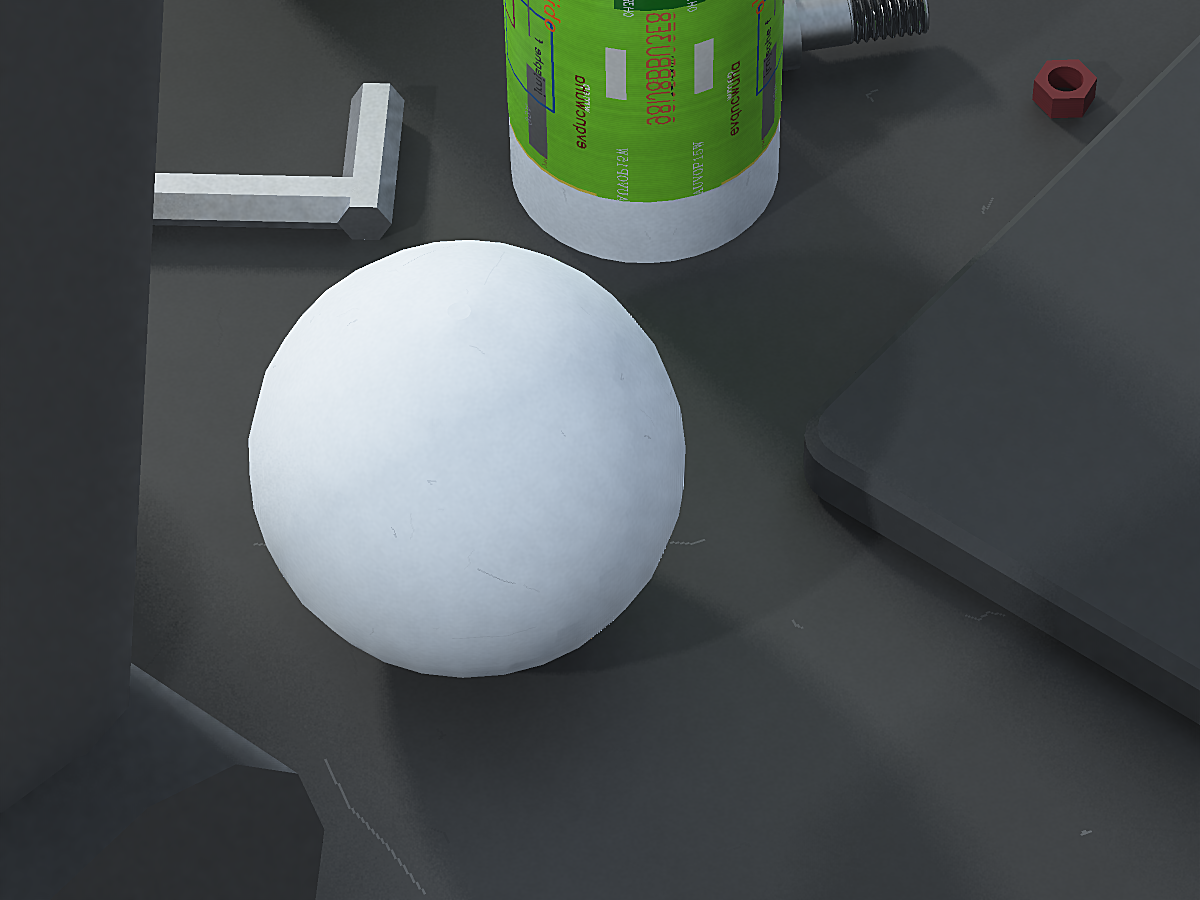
how much deeper in the frame is the point at [618, 55] than the point at [119, 676]
In centimetres, please. Answer: ~26.0 cm.
Which has the larger distance to the camera, the ball at [467, 458] or the nut at [1066, 78]? Answer: The nut.
Quick check: how far is the nut at [1066, 78] from the ball at [467, 458]? In centimetres, please. Answer: ~17.8 cm.
